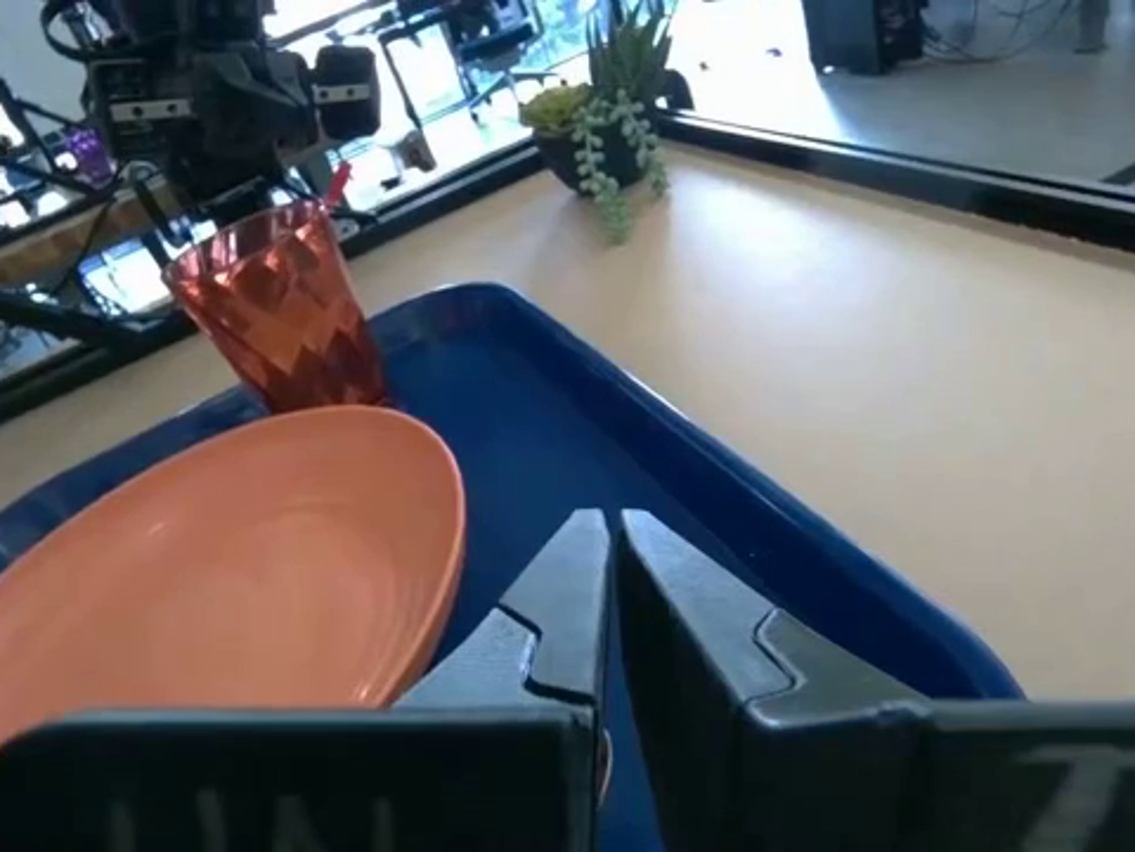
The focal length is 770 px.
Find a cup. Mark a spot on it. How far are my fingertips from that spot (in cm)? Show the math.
Where the fingertips would meet: pixel (628, 557), depth ~ 10.9 cm
Cup: pixel (258, 282), depth ~ 40.7 cm
Ahead = object depth - fingertip depth = 40.7 - 10.9 = 29.8 cm
Right of the fingertips ~ -16.9 cm
Down from the fingertips ~ -9.6 cm
Distance = sqrt(ahead**2 + right**2 + down**2) = sqrt(29.8**2 + (-16.9)**2 + (-9.6)**2) = 35.6 cm
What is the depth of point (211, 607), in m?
0.340
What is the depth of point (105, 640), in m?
0.343
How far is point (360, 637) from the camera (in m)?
0.298
